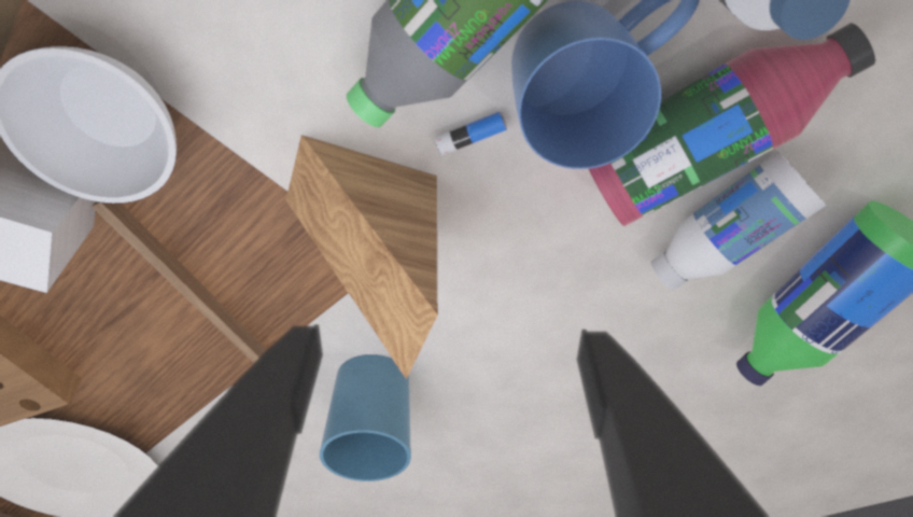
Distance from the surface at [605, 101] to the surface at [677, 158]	6.7 centimetres
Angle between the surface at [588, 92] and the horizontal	0°
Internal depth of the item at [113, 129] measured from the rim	3.5 centimetres
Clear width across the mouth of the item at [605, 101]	8.0 centimetres
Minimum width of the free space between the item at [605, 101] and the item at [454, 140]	1.7 centimetres
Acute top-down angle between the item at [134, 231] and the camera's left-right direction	65°
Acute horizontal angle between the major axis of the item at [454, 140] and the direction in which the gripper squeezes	24°
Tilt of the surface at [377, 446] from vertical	3°
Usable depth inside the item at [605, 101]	6.7 centimetres
